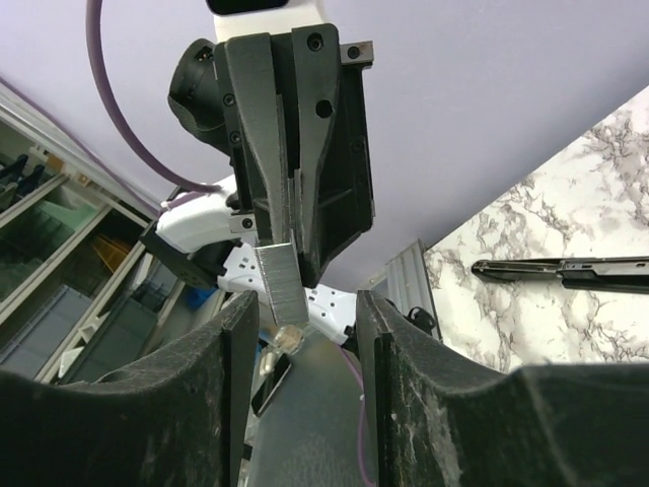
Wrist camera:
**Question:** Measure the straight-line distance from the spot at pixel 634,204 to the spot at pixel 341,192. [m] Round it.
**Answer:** 0.48 m

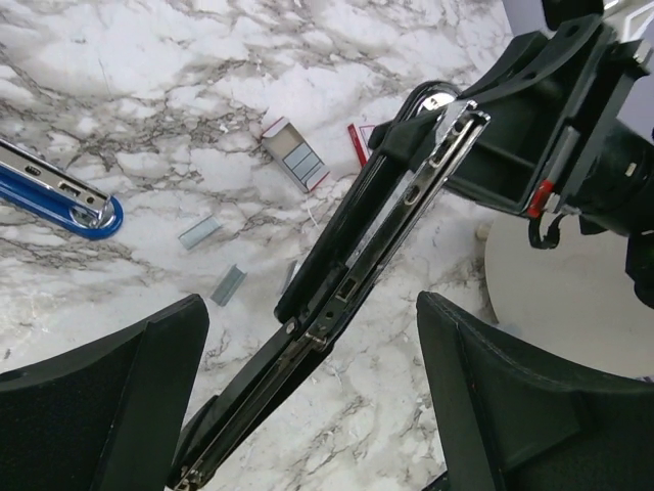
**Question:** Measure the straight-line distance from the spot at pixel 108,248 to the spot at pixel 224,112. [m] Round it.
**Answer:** 0.17 m

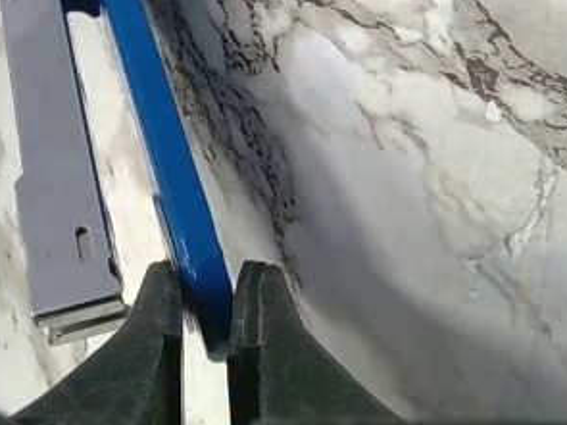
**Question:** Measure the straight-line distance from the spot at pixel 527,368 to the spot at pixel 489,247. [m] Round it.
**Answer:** 0.02 m

